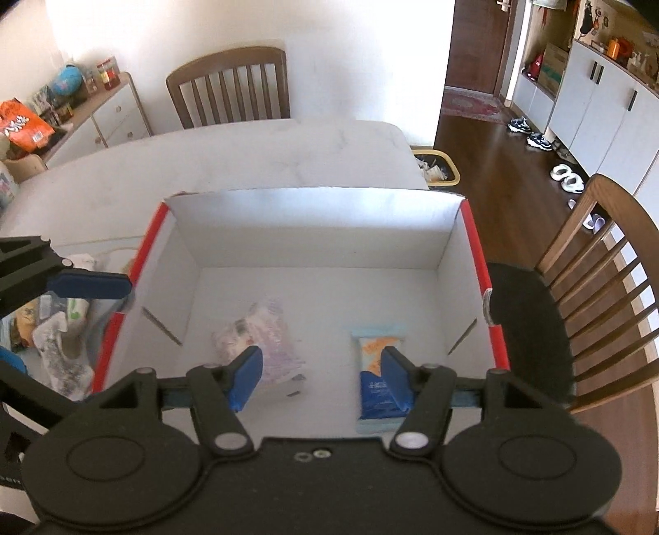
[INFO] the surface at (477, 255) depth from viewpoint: 208 mm
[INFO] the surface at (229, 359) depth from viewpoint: 244 mm
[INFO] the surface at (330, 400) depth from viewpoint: 255 mm
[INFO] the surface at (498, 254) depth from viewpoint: 1247 mm
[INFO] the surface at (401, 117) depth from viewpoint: 1100 mm
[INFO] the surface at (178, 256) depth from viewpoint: 285 mm
